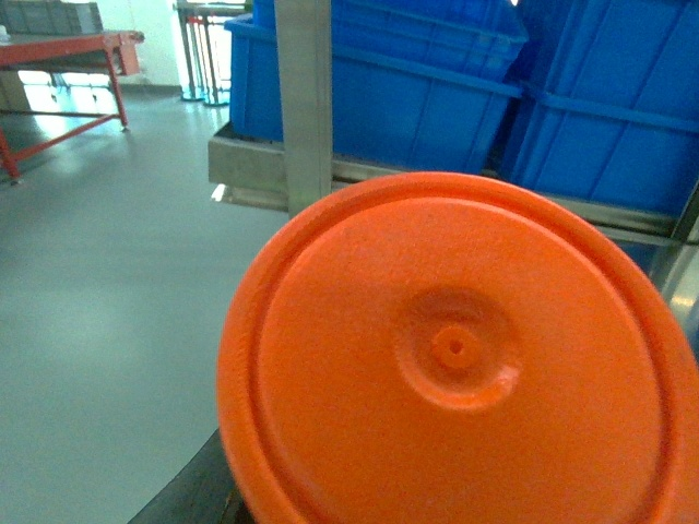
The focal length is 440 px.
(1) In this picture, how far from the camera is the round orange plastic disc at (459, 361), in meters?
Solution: 0.069
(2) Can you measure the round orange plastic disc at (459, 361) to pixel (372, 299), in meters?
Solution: 0.017
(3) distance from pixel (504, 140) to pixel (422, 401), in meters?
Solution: 0.831
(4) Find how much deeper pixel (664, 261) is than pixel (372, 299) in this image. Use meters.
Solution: 0.632
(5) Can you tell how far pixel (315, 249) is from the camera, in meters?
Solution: 0.071
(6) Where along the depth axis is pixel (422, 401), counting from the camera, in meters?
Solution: 0.070
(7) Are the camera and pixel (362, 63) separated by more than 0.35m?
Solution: yep
